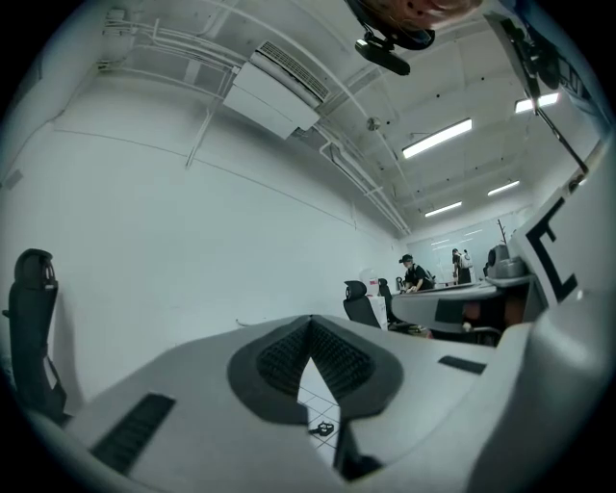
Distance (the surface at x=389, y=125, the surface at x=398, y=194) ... 2.15 m.
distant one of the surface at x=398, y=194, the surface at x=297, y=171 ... The surface at x=398, y=194.
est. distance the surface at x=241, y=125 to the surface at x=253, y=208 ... 0.78 m.
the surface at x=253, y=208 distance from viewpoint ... 0.97 m.
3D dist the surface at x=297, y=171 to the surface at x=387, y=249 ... 2.61 m.
